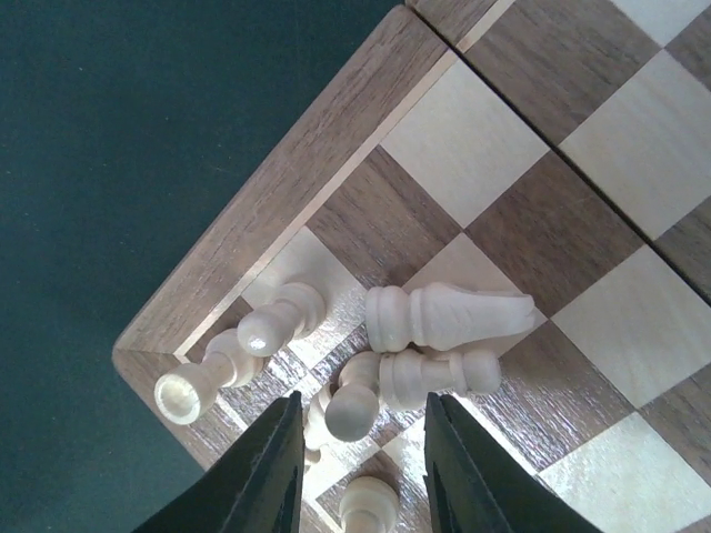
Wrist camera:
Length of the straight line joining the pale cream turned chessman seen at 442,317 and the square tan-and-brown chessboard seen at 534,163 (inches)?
~1.7 inches
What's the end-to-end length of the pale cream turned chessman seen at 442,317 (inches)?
My estimate is 1.5 inches.
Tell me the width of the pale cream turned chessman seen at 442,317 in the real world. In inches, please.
It's about 0.6 inches across.
